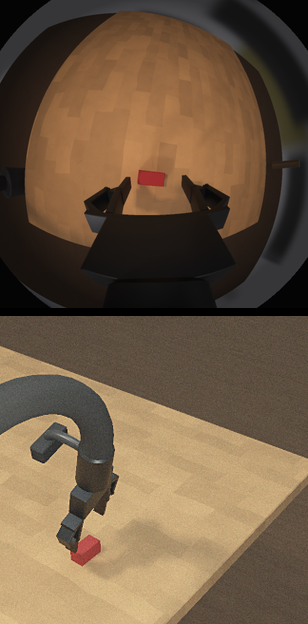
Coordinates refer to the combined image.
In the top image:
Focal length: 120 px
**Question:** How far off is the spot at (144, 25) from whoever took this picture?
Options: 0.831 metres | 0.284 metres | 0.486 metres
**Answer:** 0.284 metres

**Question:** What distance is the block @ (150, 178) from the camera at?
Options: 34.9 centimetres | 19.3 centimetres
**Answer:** 19.3 centimetres

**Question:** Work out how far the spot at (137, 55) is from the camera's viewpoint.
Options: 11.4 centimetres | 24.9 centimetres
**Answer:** 24.9 centimetres

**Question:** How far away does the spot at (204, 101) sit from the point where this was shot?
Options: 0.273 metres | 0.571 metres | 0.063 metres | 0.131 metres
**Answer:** 0.273 metres

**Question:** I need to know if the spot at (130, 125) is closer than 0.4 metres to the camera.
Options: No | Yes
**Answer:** Yes

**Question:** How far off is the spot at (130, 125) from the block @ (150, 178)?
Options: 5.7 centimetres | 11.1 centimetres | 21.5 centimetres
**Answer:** 11.1 centimetres

